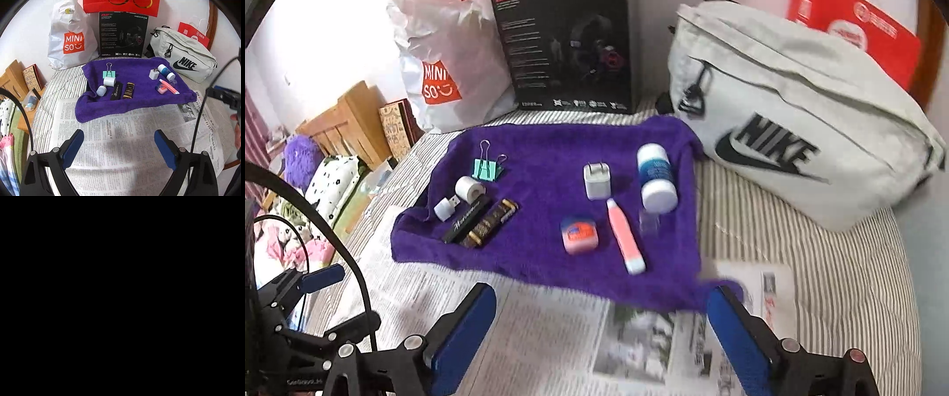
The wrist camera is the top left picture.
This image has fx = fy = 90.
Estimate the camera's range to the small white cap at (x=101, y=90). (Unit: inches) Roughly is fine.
Roughly 10 inches from the viewpoint.
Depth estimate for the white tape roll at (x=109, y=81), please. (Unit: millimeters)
Close to 261 millimeters.
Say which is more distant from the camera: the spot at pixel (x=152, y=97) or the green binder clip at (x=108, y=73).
It would be the green binder clip at (x=108, y=73).
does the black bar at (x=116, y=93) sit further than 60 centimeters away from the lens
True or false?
False
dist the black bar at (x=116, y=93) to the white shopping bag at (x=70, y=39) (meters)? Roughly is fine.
Close to 0.27 meters.
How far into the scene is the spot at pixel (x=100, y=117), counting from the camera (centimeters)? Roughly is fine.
22 centimeters.
